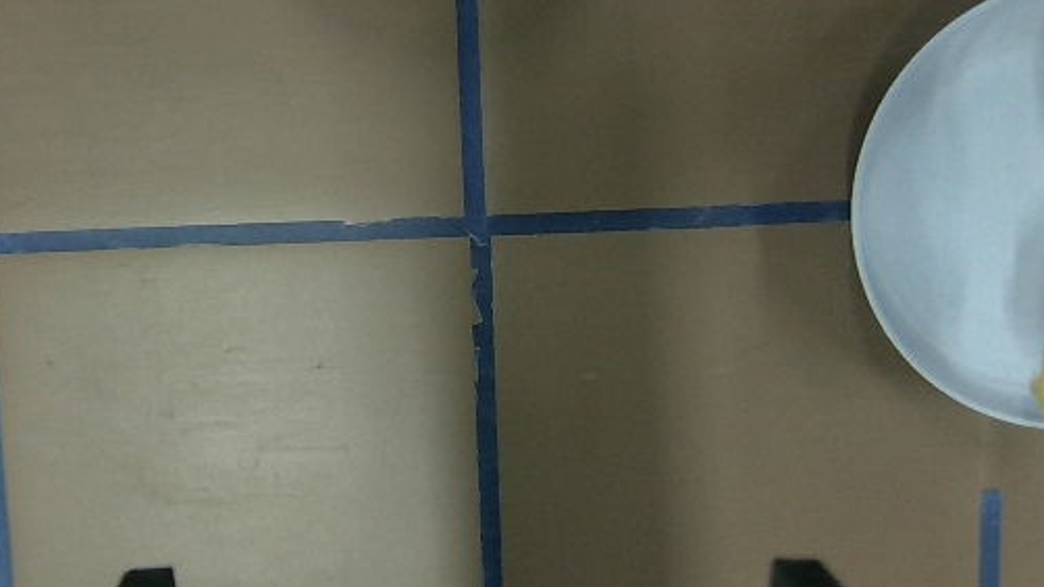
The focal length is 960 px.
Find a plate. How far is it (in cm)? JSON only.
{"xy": [953, 182], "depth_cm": 48.9}
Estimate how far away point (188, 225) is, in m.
0.481
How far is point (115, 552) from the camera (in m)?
0.491
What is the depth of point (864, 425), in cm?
49.5
